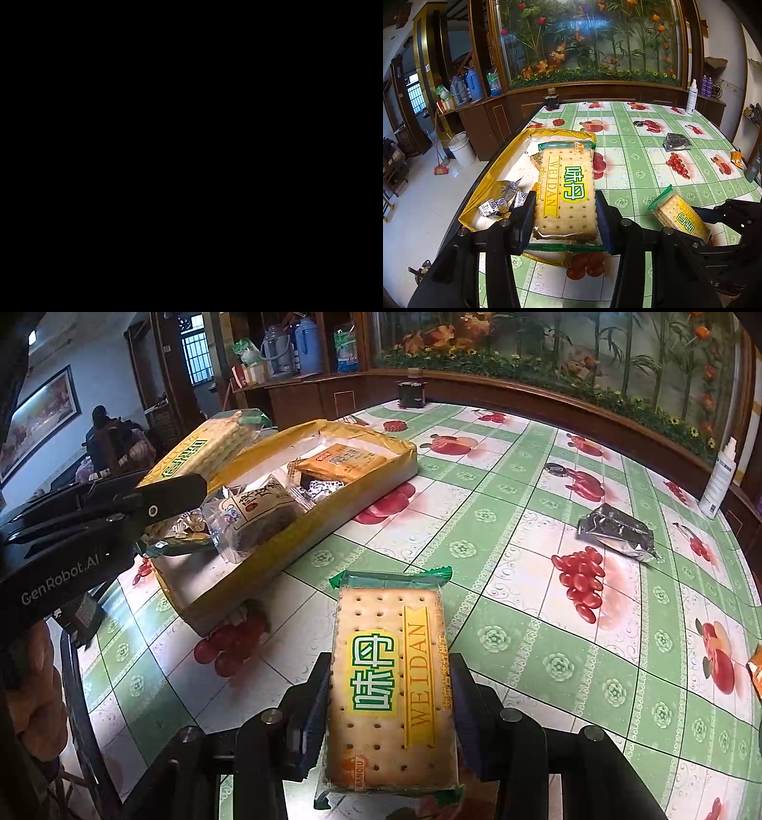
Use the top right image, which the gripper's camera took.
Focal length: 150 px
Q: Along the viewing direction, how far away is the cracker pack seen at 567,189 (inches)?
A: About 4.4 in.
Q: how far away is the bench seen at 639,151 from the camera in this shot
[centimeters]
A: It's roughly 34.0 cm from the lens.
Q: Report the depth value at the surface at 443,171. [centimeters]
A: 144.7 cm.
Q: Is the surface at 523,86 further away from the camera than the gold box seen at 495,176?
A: Yes
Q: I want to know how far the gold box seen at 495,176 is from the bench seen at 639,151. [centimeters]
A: My estimate is 33.4 cm.
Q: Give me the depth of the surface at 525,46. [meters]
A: Estimated at 1.048 m.
